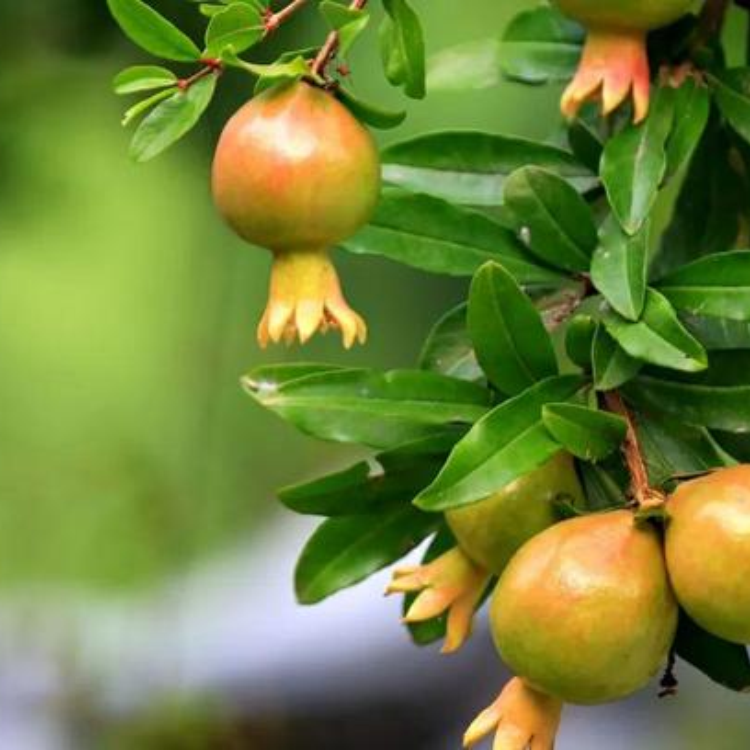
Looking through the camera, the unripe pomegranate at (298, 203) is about 541 mm away.
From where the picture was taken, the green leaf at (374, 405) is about 590 mm away.
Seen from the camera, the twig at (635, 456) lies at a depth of 559 mm.
